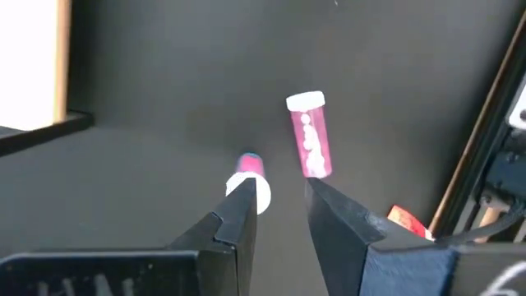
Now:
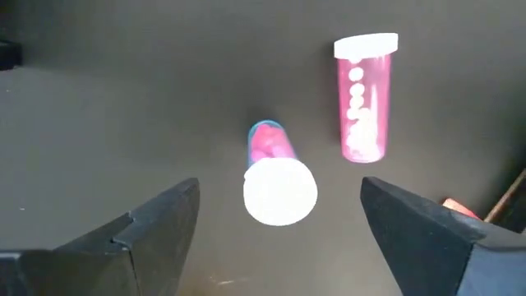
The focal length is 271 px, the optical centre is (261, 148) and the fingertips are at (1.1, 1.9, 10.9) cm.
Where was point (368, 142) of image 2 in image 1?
[319, 164]
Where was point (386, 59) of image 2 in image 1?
[321, 109]
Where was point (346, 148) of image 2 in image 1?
[306, 169]
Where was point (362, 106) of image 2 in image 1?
[311, 139]
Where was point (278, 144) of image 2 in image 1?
[252, 166]
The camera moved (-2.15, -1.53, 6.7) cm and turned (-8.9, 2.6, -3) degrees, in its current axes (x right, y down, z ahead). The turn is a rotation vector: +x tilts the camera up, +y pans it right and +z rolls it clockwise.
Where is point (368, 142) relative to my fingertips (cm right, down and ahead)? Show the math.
Same point in image 1: (319, 164)
Lens distortion: small
Without the rotation = (319, 164) rotated by (8.9, -2.6, 3) degrees = (307, 125)
Disparity in x = 307 - 368 = -61 px
Pixels from centre = 307 - 261 = 46 px
Depth = (focal length × move right - pixels from centre × move ahead) / disparity = (271 × (-2.15) - 46 × 6.7) / (-61) = (-582.65 - 308.2) / (-61) = -890.85 / (-61) = 14.6 cm
Right of the camera = (x - centre x) × depth / focal length = (368 - 261) × 14.6 / 271 = 5.8 cm
Down from the camera = (y - centre y) × depth / focal length = (142 - 148) × 14.6 / 271 = -0.3 cm
From the fingertips = (right, down, depth) - fingertips = (5.8, -0.3, 14.6) - (1.1, 1.9, 10.9) = (4.7, -2.2, 3.7) cm
Between the fingers? no
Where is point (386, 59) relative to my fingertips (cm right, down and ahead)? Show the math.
Same point in image 1: (321, 109)
Lens distortion: small
Without the rotation = (321, 109) rotated by (8.9, -2.6, 3) degrees = (313, 68)
Disparity in x = 313 - 386 = -73 px
Pixels from centre = 313 - 261 = 52 px
Depth = (focal length × move right - pixels from centre × move ahead) / disparity = (271 × (-2.15) - 52 × 6.7) / (-73) = (-582.65 - 348.4) / (-73) = -931.05 / (-73) = 12.8 cm
Right of the camera = (x - centre x) × depth / focal length = (386 - 261) × 12.8 / 271 = 5.9 cm
Down from the camera = (y - centre y) × depth / focal length = (59 - 148) × 12.8 / 271 = -4.2 cm
From the fingertips = (right, down, depth) - fingertips = (5.9, -4.2, 12.8) - (1.1, 1.9, 10.9) = (4.8, -6.1, 1.9) cm
Between the fingers? no
